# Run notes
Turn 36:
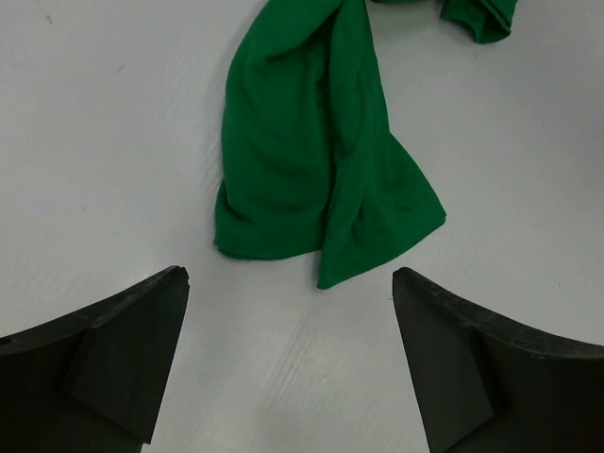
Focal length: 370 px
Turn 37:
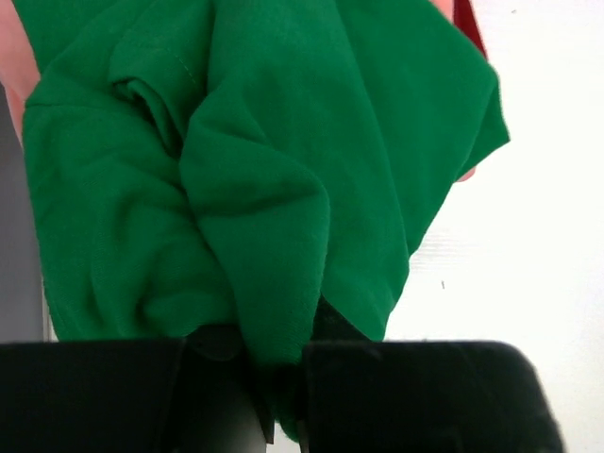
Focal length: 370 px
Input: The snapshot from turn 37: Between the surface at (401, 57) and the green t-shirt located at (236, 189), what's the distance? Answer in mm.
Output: 113 millimetres
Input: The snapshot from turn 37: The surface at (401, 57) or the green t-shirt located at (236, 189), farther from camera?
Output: the surface at (401, 57)
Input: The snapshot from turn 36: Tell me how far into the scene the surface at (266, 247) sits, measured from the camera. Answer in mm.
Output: 242 millimetres
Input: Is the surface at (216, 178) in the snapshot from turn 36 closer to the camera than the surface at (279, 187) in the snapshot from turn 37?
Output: no
